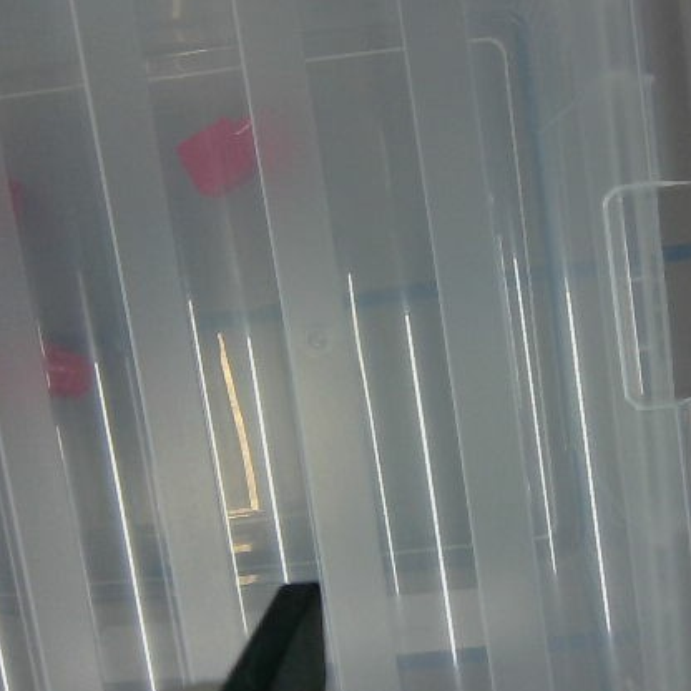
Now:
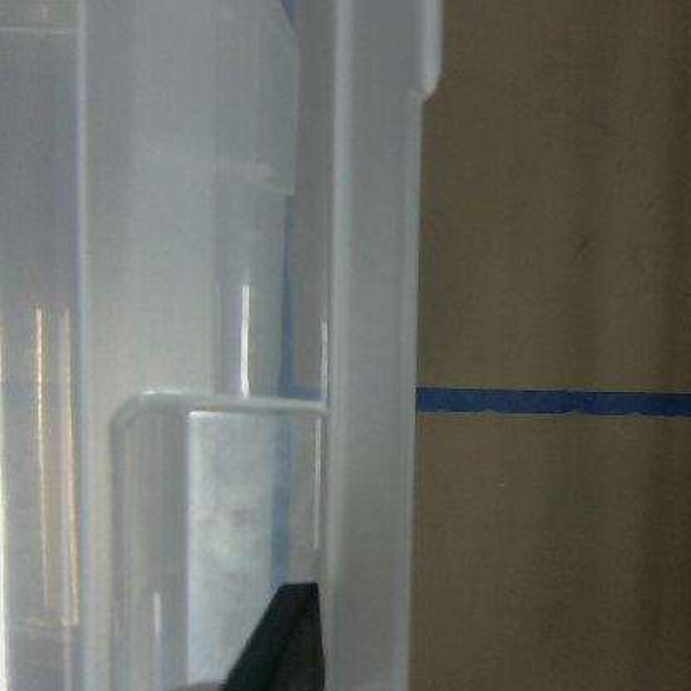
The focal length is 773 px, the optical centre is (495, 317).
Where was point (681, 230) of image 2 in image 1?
out of view
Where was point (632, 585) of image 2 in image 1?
out of view
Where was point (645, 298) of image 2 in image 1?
out of view
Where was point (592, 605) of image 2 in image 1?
out of view
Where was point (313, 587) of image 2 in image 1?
on the gripper
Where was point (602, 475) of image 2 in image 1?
out of view
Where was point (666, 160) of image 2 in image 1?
out of view
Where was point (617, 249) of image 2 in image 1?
out of view
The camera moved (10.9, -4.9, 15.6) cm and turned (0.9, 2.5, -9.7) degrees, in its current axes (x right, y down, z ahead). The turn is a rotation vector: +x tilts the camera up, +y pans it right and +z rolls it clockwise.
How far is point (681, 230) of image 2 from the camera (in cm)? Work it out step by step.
In image 1: out of view, so can't triangulate
Depth by eye ~ 31.8 cm
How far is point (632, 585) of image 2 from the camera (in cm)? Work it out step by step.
In image 1: out of view, so can't triangulate
Depth by eye ~ 33.0 cm
